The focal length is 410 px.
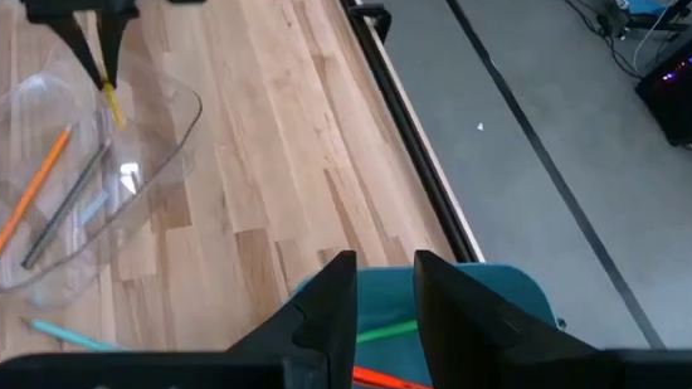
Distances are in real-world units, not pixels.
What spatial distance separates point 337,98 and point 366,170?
0.437 ft

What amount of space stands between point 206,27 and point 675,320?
2.246m

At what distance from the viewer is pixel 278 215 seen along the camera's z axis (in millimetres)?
516

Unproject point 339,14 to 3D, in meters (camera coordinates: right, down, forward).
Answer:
(-0.012, -0.325, 0.738)

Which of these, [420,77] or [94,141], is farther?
[420,77]

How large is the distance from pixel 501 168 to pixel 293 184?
5.428ft

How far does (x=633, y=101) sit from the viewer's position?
2.582 m

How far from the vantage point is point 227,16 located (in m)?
0.658

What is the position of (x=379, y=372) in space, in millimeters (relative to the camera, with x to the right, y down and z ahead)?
(37, 199, 454)

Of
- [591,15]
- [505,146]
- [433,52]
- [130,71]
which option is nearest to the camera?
[130,71]

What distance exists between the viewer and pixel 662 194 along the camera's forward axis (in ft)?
7.272

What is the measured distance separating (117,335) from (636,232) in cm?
234.0

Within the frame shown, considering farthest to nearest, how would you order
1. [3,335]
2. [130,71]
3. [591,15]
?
[591,15], [130,71], [3,335]

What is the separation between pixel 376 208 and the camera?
56.1cm

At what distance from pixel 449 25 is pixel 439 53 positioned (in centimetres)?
28.7

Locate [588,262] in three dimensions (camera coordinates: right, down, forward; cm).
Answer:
(110.9, 31.1, 183.9)

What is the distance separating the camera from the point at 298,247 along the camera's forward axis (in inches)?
19.81

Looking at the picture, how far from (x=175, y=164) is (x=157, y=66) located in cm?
16.4

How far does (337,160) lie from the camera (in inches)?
22.91

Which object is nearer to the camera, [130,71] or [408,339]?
[408,339]

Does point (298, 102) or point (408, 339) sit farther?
point (298, 102)

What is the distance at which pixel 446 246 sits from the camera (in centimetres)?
56.3

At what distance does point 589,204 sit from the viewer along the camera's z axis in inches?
79.57
